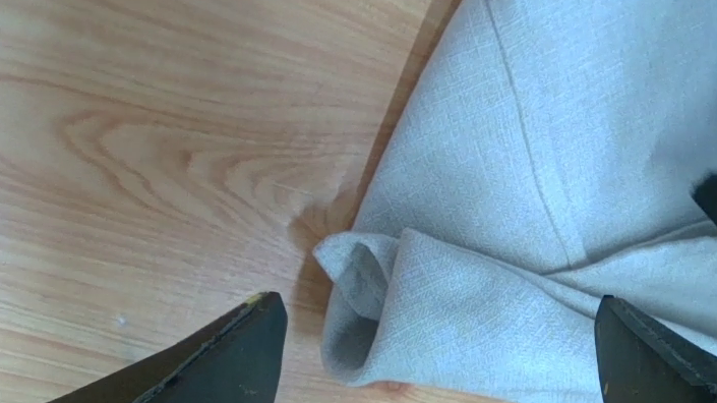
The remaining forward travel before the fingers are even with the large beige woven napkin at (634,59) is 13.6 cm.
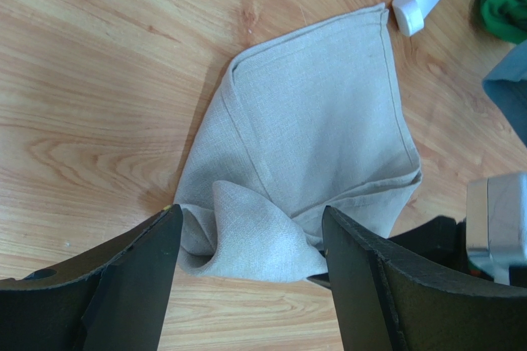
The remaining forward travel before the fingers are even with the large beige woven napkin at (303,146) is 10.9 cm.
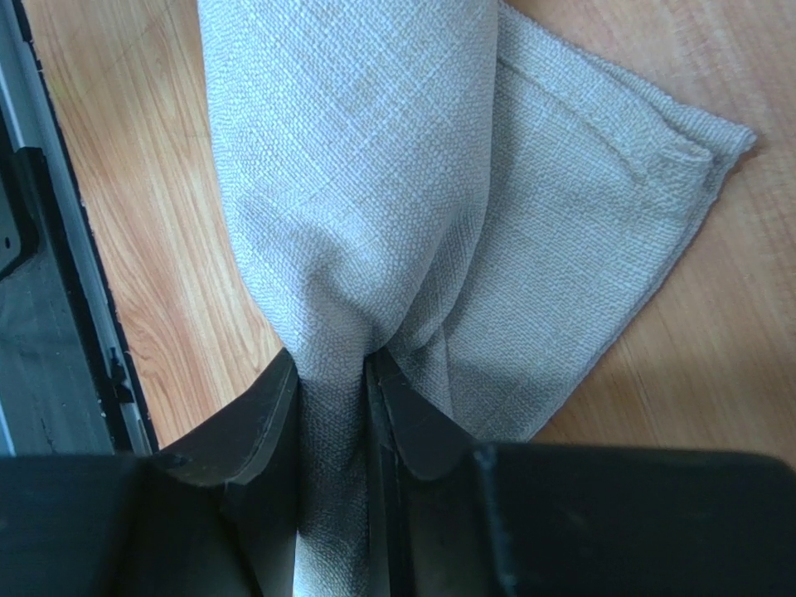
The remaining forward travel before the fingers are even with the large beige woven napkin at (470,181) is 1.2 cm.
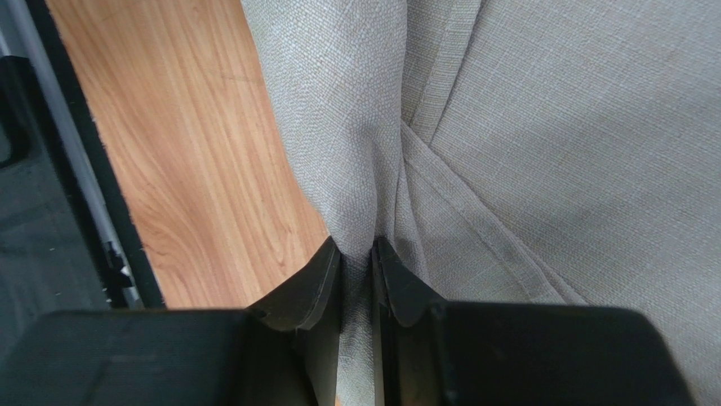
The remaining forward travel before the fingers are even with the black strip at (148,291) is 1.9 cm.
